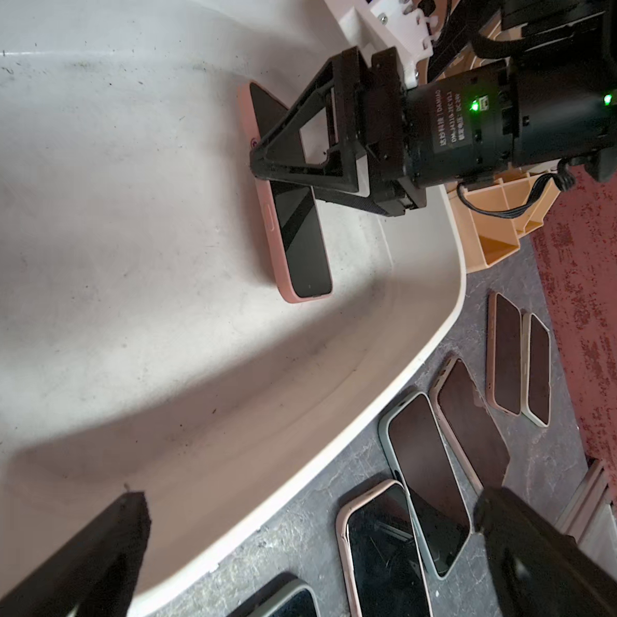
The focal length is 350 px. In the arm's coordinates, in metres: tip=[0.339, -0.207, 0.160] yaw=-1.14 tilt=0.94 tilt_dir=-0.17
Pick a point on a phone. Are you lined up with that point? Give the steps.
Phone: pixel (376, 532)
Going straight down, the gripper lands at: (168, 454)
Offset right in the image ≈ 0.165 m
Offset up in the image ≈ -0.066 m
Image right, in the arm's axes = (cos(yaw), sin(yaw)) = (cos(-1.14), sin(-1.14)) = (0.418, -0.909)
Image up, in the arm's axes = (-sin(yaw), cos(yaw)) = (0.909, 0.418)
Move = offset right × image right + offset up × image up = 0.165 × (0.418, -0.909) + (-0.066) × (0.909, 0.418) = (0.009, -0.178) m
Goal = tip + move = (0.339, -0.207) + (0.009, -0.178) = (0.348, -0.385) m
Distance to move = √(0.009² + (-0.178)²) = 0.178 m
Lined up (within 0.02 m)? 0.178 ≥ 0.02, so no
